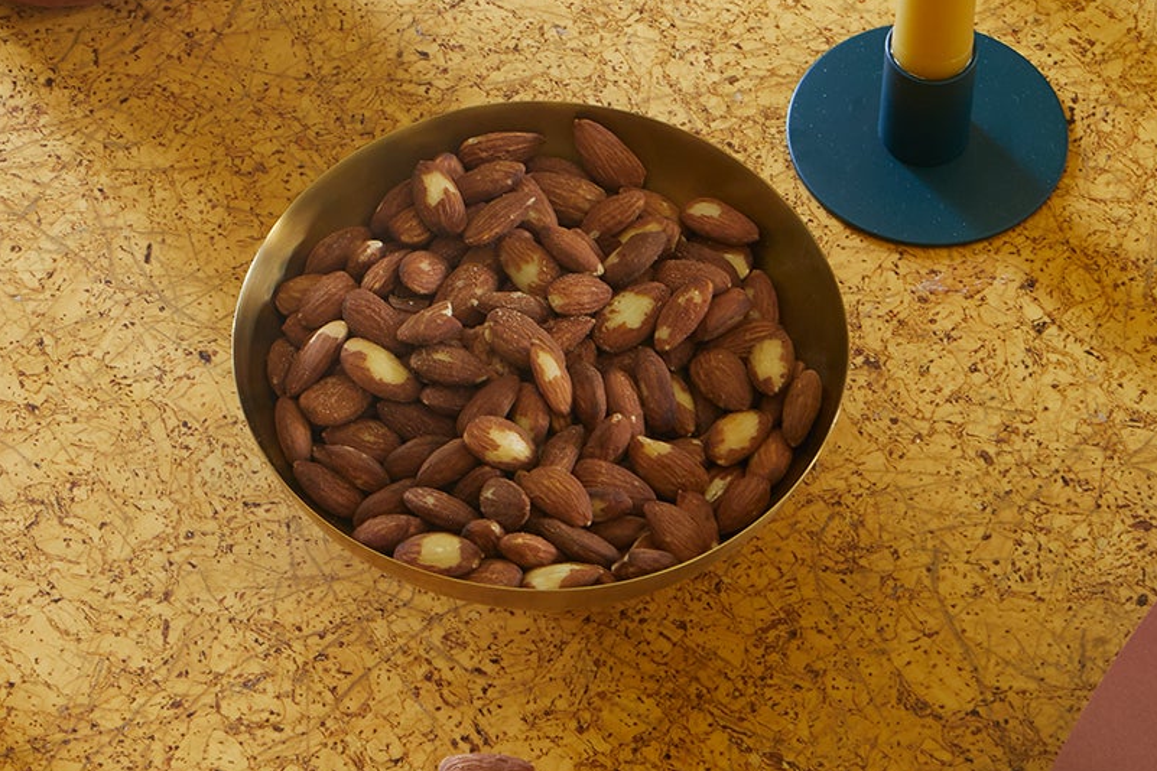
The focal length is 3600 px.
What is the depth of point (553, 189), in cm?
93.4
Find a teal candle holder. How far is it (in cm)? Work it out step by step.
Pixel: (926, 142)
Opposite edges: (789, 127), (1068, 156)
Size in pixels = √((1068 − 789)² + (156 − 127)²) = 281 px
True size ≈ 7.6 cm
Distance from the camera = focal length × true size / size in pixels = 3600 × 7.6 / 281 = 97.4 cm
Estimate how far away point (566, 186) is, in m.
0.93
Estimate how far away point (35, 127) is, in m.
1.00
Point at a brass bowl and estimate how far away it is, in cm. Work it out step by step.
Pixel: (672, 179)
Opposite edges: (236, 312), (842, 303)
Size in pixels = √((842 − 236)² + (312 − 303)²) = 606 px
True size ≈ 15.6 cm
Distance from the camera = focal length × true size / size in pixels = 3600 × 15.6 / 606 = 92.7 cm
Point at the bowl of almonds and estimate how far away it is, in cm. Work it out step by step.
Pixel: (540, 354)
Opposite edges: (233, 350), (845, 358)
Size in pixels = √((845 − 233)² + (358 − 350)²) = 612 px
True size ≈ 15.4 cm
Distance from the camera = focal length × true size / size in pixels = 3600 × 15.4 / 612 = 90.6 cm
